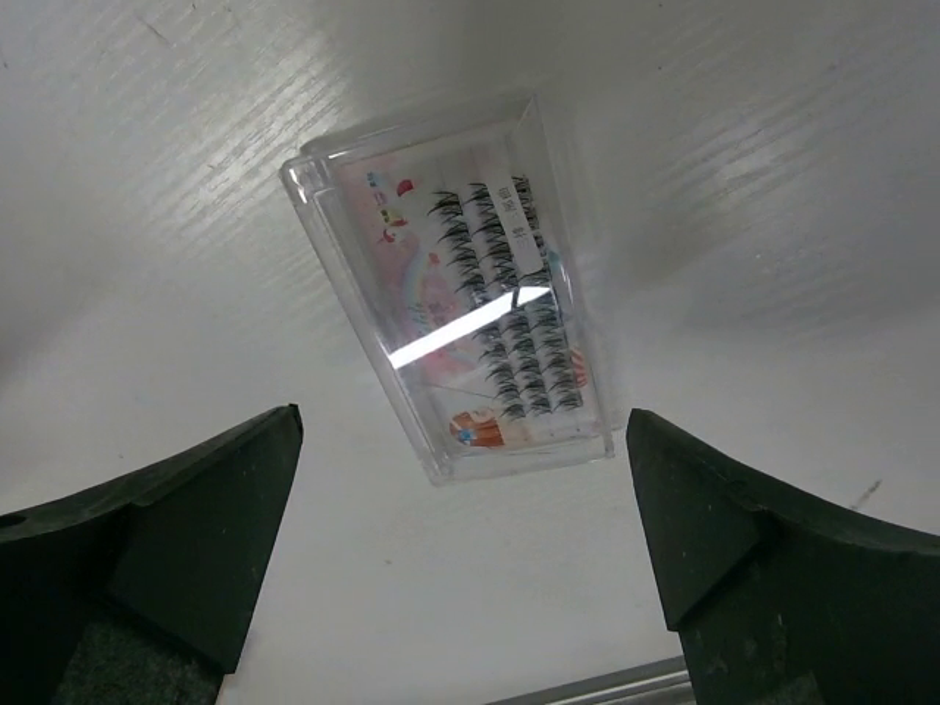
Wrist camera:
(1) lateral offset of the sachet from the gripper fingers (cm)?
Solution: Best guess: 0.2cm to the left.
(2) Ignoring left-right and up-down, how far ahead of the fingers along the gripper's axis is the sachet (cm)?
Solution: About 3.6cm.
